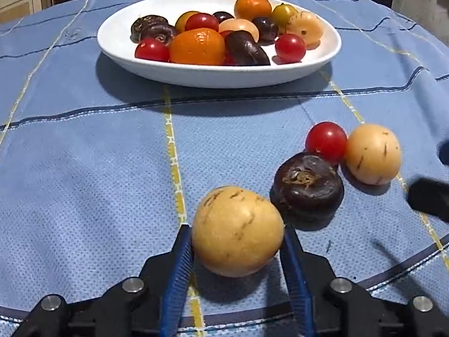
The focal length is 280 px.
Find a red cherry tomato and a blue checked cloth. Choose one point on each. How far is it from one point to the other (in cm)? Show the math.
Red cherry tomato: pixel (326, 141), depth ≈ 16.5 cm
Blue checked cloth: pixel (59, 147), depth ≈ 17.6 cm
Difference in the image plane ≈ 18.6 cm
Depth difference = 17.6 − 16.5 = 1.1 cm
Straight-line distance = √(difference in the image plane² + depth difference²) = √(18.6² + 1.1²) = 18.6 cm
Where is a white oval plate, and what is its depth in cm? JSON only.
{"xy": [150, 65], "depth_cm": 18.5}
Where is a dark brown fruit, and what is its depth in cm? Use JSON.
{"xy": [307, 185], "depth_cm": 14.5}
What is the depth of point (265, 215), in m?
0.101
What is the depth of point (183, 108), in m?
0.211
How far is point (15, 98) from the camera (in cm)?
21.3
